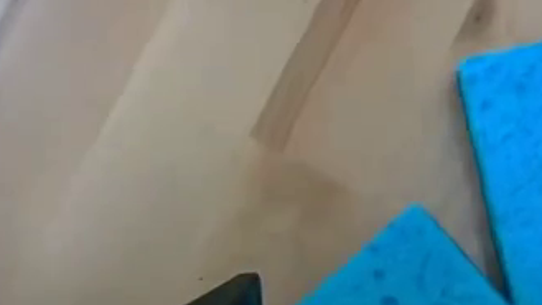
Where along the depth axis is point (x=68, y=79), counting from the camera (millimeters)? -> Point (x=68, y=79) sits about 198 mm away.
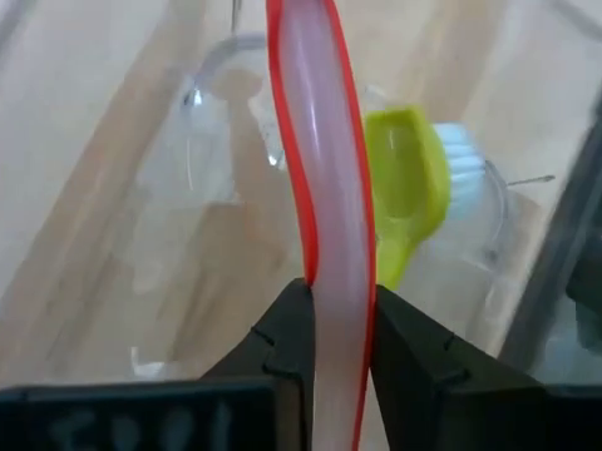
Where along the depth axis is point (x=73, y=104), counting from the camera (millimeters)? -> Point (x=73, y=104) sits about 144 mm away.
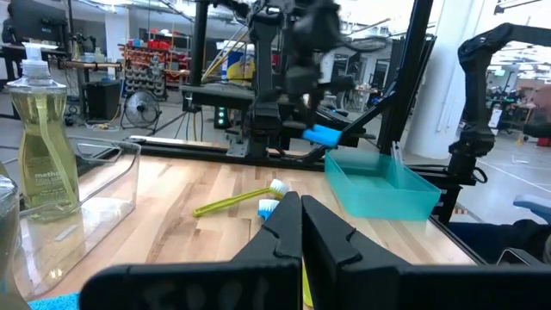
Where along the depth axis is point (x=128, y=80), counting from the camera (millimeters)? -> Point (x=128, y=80) sits about 3605 mm away.
